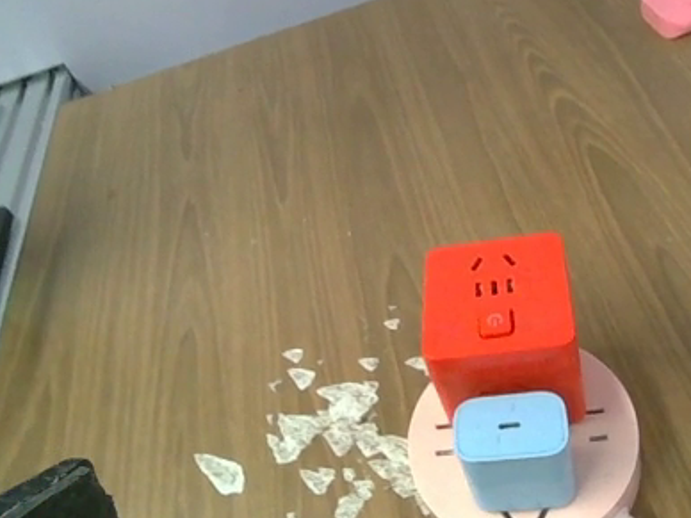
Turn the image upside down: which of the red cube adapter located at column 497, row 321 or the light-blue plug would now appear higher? the light-blue plug
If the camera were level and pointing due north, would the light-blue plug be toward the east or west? east
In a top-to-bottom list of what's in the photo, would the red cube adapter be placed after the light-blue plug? no
